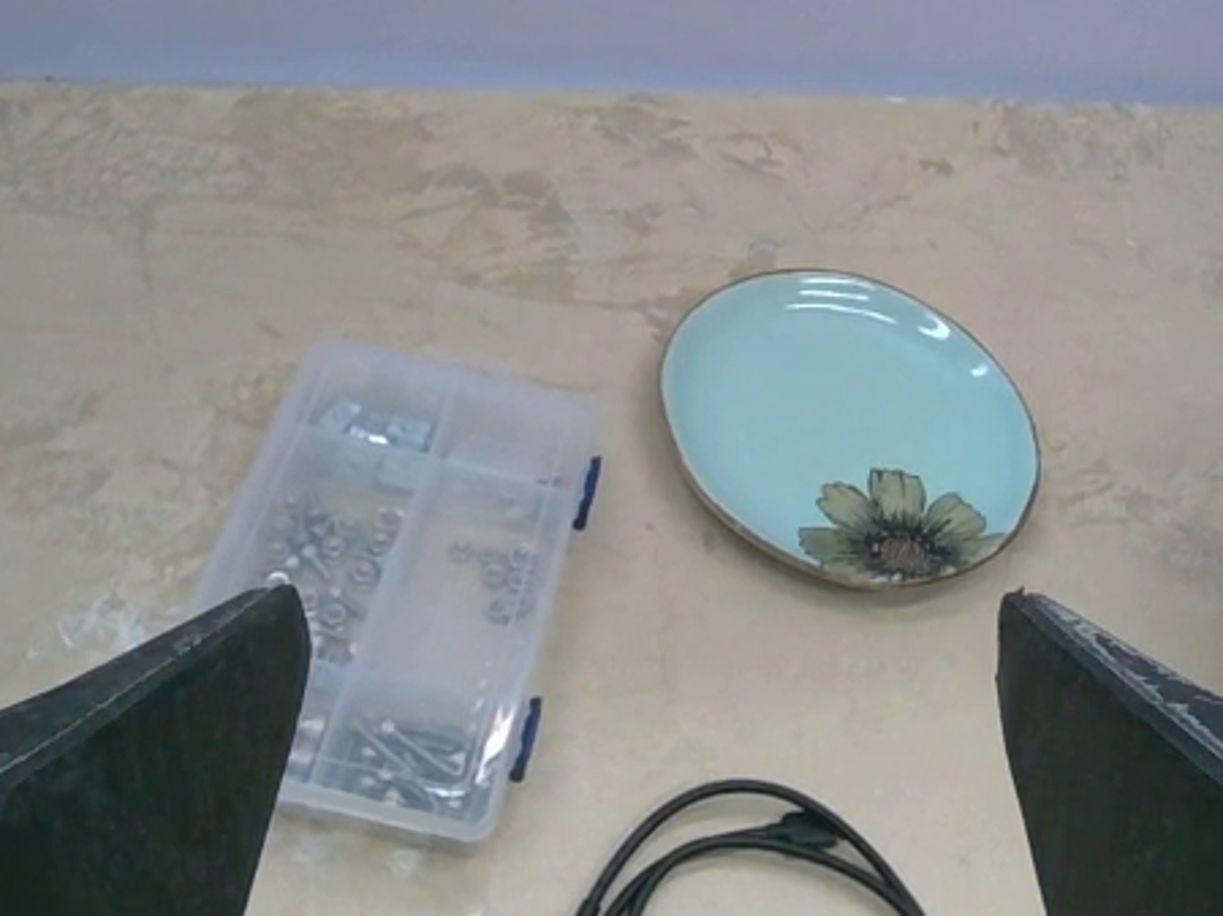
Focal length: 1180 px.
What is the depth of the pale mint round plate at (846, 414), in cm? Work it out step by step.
Real span ≈ 19.9 cm
Opposite edges: (671, 341), (1023, 517)
Span in pixels = sqrt((1023 - 671)^2 + (517 - 341)^2) = 394 px
Depth = focal length * real span / span in pixels = 1180 * 19.9 / 394 = 59.6 cm
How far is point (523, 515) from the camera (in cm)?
49.9
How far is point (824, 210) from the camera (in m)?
0.722
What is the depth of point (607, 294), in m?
0.641
